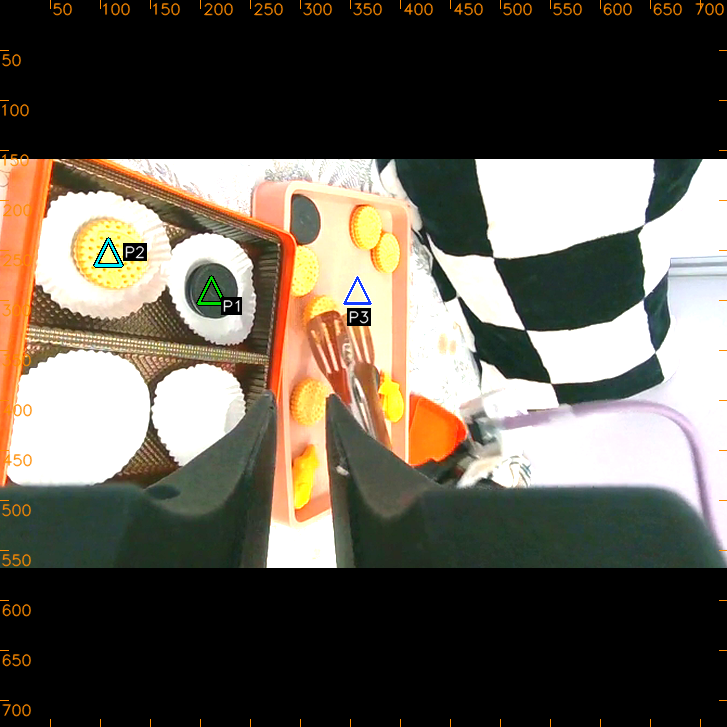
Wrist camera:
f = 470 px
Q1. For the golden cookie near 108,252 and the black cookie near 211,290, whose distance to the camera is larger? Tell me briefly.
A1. It's the black cookie.

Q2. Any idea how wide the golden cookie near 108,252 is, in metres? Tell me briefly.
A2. About 0.049 m, judging by the image.

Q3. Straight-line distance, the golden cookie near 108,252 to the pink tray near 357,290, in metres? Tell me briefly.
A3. It's about 0.292 m.

